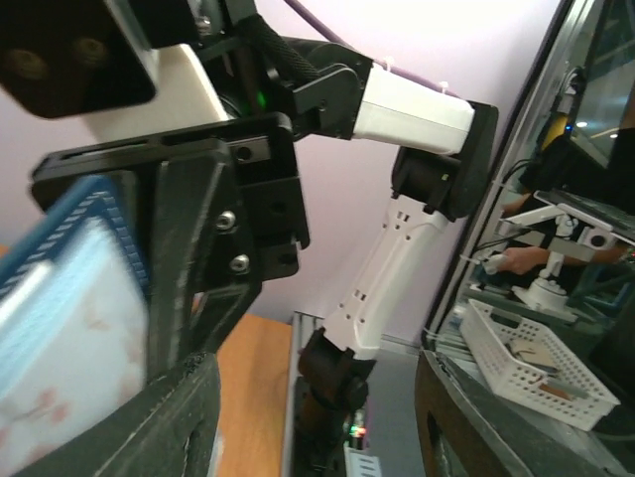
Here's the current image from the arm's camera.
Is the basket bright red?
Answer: No, the basket is white.
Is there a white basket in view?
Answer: Yes, there is a white plastic basket on the right.
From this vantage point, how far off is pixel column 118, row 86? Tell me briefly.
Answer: Estimated at 4.6 in.
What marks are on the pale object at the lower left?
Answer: Blurry reddish blotches
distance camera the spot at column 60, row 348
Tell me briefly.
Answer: Roughly 2.8 in from the viewpoint.
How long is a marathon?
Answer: A marathon is about 42.2 kilometres long.
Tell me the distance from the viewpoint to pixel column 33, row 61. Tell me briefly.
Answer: Around 4.2 in.
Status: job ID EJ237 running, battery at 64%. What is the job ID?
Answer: The job ID is EJ237.
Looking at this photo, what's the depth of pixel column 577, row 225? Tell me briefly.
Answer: Estimated at 29.1 in.
